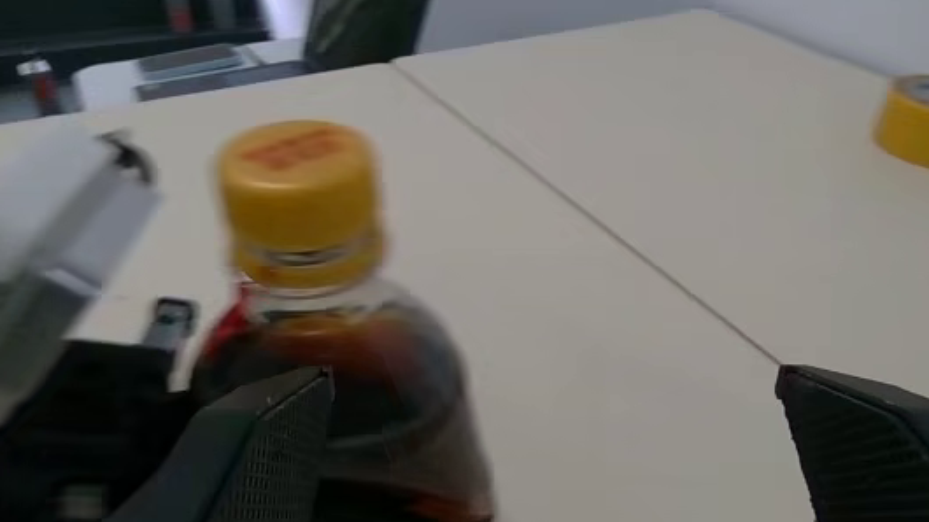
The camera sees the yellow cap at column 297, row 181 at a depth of 4.7 inches.
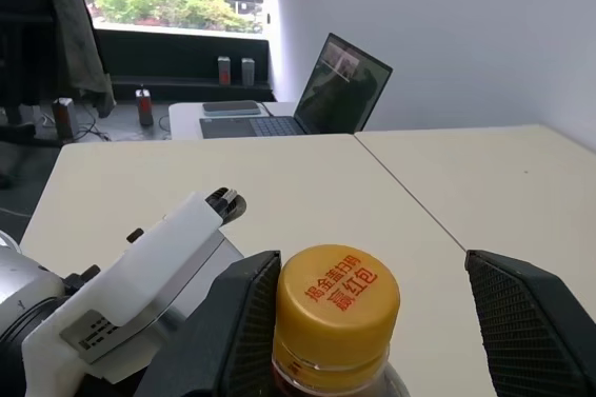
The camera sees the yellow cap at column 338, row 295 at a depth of 3.4 inches.
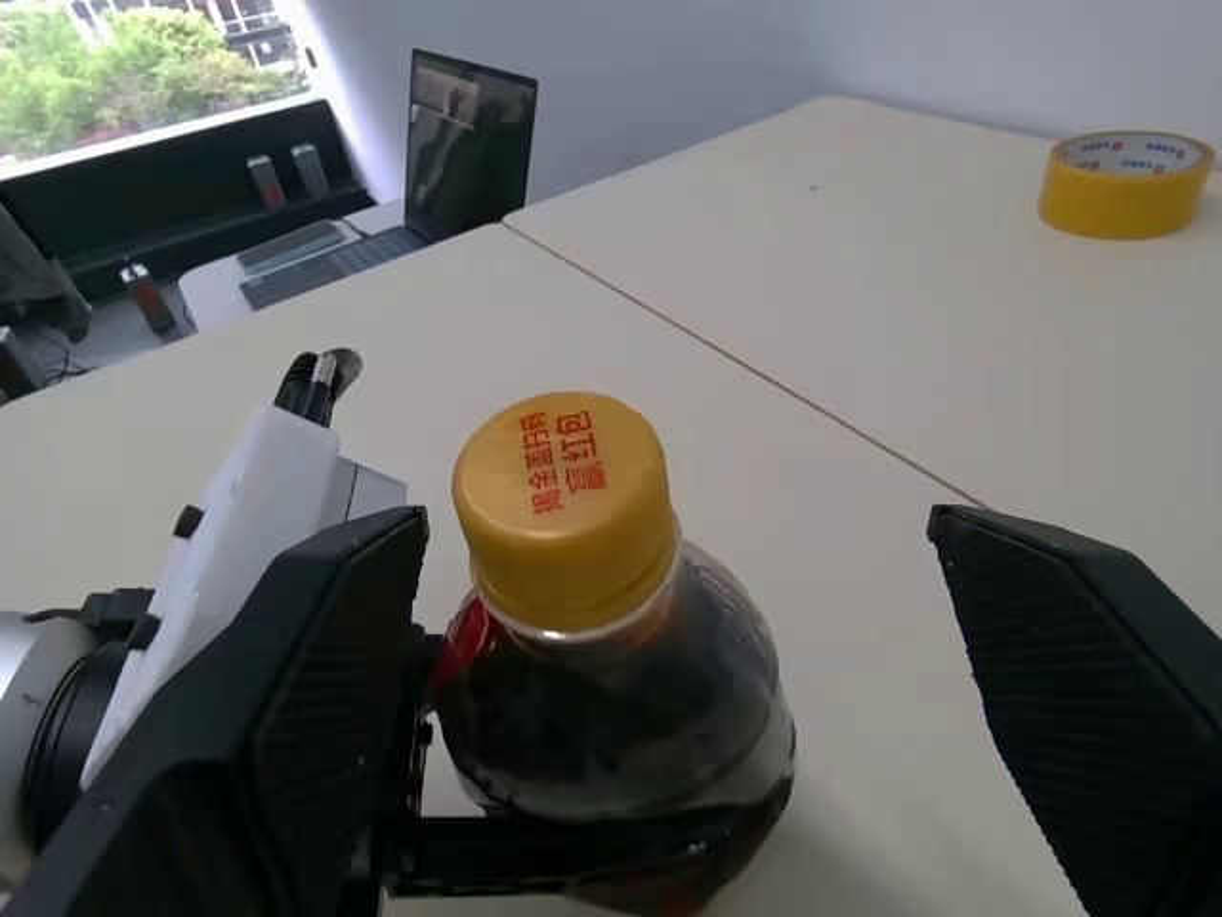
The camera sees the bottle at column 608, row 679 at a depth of 4.5 inches.
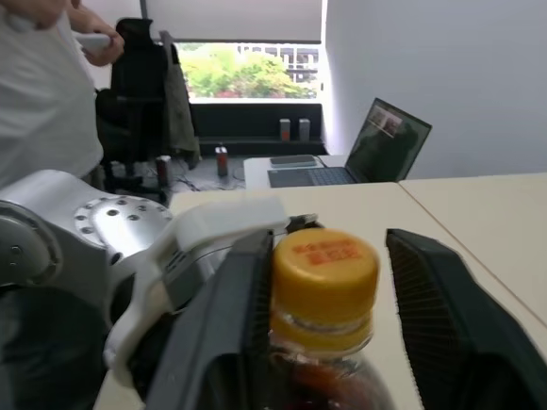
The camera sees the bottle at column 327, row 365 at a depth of 3.5 inches.
